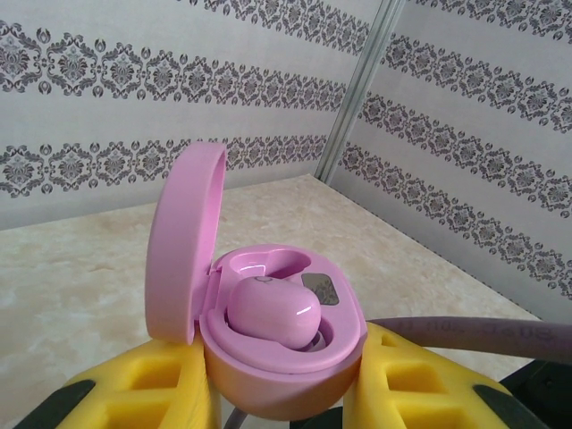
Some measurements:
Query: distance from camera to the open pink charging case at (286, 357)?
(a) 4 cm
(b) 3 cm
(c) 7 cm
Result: c
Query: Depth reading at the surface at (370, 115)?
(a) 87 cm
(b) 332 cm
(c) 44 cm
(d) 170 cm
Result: a
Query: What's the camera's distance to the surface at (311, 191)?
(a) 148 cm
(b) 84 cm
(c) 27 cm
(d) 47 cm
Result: b
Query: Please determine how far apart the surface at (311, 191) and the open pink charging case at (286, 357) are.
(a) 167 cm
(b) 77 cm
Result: b
